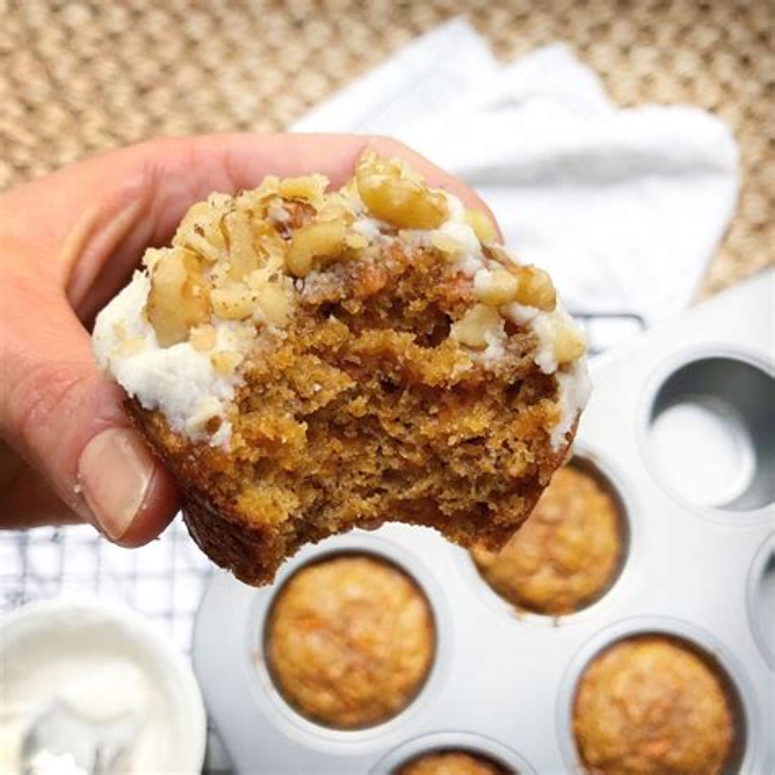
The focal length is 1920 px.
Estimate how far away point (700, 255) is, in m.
0.76
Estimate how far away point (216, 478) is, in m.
0.47
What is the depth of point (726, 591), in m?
0.67
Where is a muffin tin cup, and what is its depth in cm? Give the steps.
Location: (264, 669)
Opposite edges: (283, 731), (407, 553)
Span in the image = sqrt((407 - 283)**2 + (731 - 553)**2) = 217 px
Real span ~ 7.5 cm
Distance = focal length * real span / span in the image = 1920 * 7.5 / 217 = 66.4 cm
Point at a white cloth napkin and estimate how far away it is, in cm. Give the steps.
Location: (558, 164)
Opposite edges: (375, 69), (715, 246)
Span in the image = sqrt((715 - 375)**2 + (246 - 69)**2) = 383 px
Real span ~ 15.5 cm
Distance = focal length * real span / span in the image = 1920 * 15.5 / 383 = 77.7 cm
